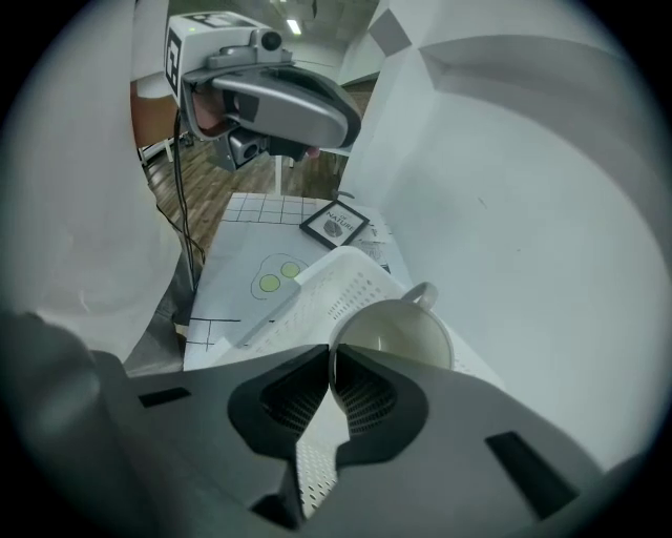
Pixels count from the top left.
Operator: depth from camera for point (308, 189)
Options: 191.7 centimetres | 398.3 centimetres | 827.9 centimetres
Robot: 191.7 centimetres
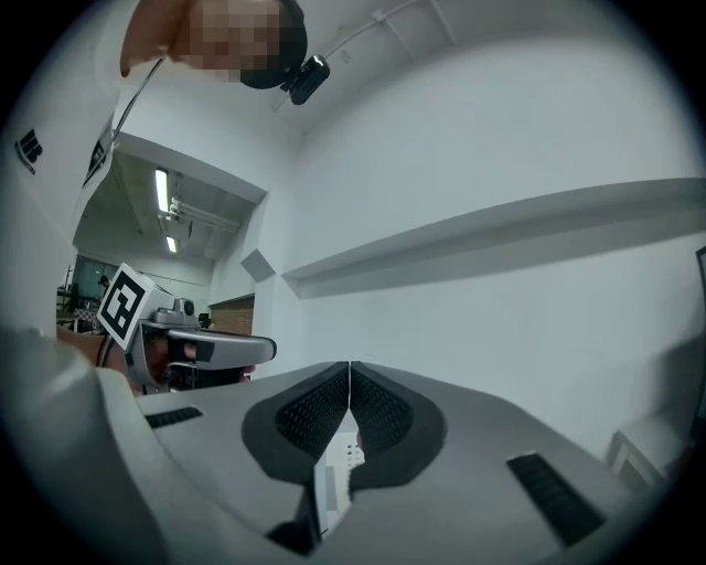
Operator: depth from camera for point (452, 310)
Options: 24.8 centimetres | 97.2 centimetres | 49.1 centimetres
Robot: 49.1 centimetres
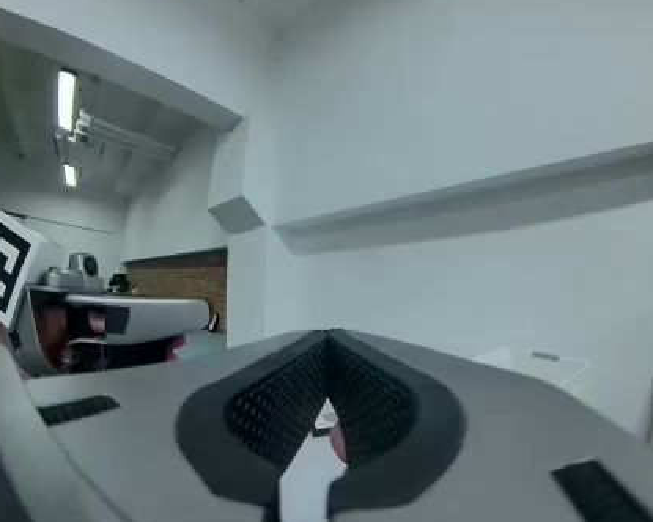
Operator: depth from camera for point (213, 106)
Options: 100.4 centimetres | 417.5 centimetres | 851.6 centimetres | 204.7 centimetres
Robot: 100.4 centimetres
